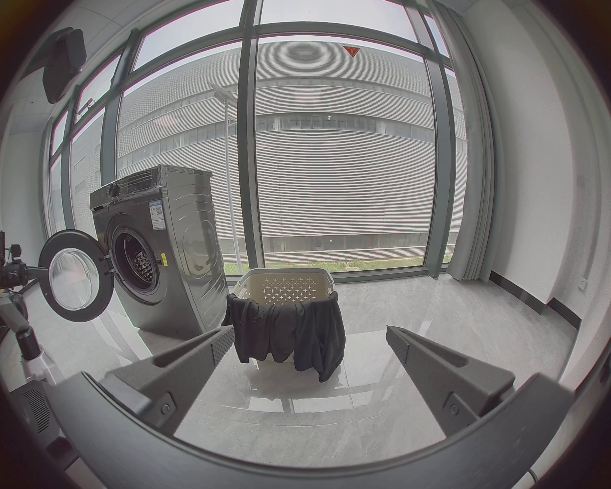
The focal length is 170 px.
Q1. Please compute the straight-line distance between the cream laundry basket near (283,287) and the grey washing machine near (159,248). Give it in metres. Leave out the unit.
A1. 0.559

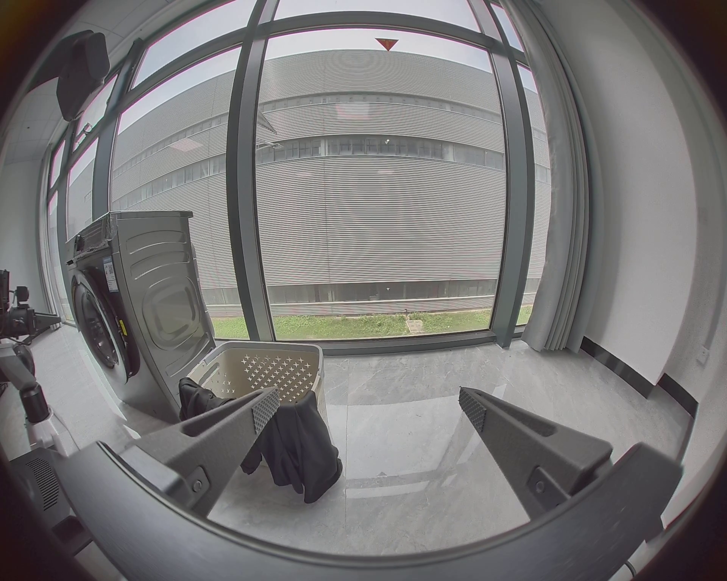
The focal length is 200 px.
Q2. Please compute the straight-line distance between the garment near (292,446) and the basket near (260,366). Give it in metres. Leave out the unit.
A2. 0.337

